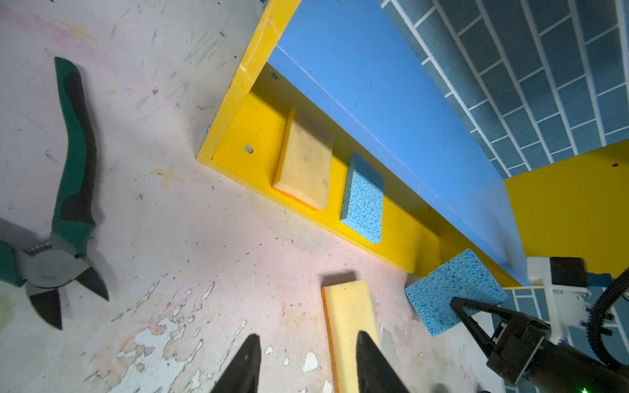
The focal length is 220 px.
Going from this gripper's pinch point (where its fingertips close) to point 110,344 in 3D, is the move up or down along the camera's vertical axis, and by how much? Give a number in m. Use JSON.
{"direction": "down", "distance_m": 0.034}

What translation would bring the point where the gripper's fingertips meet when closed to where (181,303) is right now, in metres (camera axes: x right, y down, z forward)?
(-0.104, 0.019, 0.092)

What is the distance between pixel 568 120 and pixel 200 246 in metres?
0.727

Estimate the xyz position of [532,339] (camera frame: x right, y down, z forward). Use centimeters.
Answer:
(23.7, 12.1, 22.9)

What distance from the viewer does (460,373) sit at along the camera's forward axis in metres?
0.433

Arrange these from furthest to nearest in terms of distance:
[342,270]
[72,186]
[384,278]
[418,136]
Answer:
[384,278]
[342,270]
[418,136]
[72,186]

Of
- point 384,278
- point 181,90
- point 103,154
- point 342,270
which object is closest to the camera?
point 103,154

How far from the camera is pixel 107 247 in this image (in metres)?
0.167

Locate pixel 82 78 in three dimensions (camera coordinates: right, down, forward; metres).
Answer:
(-0.187, -0.107, 0.185)

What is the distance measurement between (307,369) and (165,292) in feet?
0.536

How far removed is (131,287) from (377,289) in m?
0.306

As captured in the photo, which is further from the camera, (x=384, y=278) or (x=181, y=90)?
(x=384, y=278)

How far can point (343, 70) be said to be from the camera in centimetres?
15.9

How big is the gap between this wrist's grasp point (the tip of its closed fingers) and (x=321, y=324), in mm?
188

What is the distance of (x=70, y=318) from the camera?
14.7 centimetres

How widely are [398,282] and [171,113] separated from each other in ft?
1.294

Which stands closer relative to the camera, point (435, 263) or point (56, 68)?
point (56, 68)

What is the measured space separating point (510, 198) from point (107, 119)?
23.97 inches

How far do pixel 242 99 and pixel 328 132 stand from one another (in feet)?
0.589

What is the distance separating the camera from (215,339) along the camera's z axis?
0.637ft

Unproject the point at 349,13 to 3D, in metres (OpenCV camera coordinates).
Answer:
(0.038, -0.163, 0.191)

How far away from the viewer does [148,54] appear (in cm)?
22.4

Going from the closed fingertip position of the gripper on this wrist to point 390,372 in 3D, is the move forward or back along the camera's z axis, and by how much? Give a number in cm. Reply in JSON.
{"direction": "back", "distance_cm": 2.3}

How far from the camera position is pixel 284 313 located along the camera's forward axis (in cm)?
24.1

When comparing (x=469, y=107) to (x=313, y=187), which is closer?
(x=313, y=187)

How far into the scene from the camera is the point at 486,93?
1.460 feet

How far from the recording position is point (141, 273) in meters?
0.175
